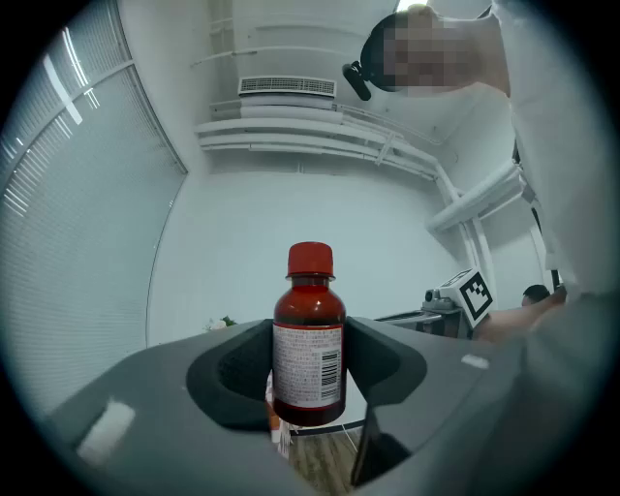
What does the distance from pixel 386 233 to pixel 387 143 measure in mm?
984

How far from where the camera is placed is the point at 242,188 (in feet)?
4.676

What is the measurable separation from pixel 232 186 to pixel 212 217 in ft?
1.370

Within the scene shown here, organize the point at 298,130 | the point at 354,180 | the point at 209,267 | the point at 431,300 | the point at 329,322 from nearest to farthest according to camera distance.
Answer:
the point at 329,322 → the point at 431,300 → the point at 209,267 → the point at 298,130 → the point at 354,180

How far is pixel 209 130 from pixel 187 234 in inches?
41.57

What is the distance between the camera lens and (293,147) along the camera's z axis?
135.0 cm

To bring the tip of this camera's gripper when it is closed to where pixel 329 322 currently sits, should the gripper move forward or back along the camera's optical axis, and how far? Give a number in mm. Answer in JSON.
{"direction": "back", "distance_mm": 35}

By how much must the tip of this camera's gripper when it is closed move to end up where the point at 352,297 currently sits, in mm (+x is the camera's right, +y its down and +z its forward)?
(345, 371, 1056)

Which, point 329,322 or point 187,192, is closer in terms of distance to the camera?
point 329,322

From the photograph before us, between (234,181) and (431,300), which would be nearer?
(431,300)

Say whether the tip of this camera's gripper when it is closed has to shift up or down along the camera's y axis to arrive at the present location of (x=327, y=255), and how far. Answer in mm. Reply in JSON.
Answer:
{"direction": "up", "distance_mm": 48}

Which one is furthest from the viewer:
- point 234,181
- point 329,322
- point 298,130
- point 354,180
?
point 354,180

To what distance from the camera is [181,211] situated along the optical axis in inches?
42.96

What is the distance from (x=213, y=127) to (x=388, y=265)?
7.149 feet

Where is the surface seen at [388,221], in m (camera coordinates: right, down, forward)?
(0.882, -0.293, 1.509)

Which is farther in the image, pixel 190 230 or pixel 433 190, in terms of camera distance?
pixel 433 190

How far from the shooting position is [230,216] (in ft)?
4.246

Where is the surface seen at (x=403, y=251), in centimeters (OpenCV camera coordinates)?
(98.9, 4.2, 139.7)

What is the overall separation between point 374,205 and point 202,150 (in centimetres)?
202.7

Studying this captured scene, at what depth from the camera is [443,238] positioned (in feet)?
5.139

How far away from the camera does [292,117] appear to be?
110.8 cm

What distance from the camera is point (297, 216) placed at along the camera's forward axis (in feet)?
4.525

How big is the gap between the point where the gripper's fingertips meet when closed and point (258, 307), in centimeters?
111.4

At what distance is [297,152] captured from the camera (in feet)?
5.685

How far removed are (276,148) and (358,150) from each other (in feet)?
2.927

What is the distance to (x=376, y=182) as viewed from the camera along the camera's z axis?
1712mm

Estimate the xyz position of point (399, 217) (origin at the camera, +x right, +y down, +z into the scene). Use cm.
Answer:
(105.7, -35.5, 155.5)
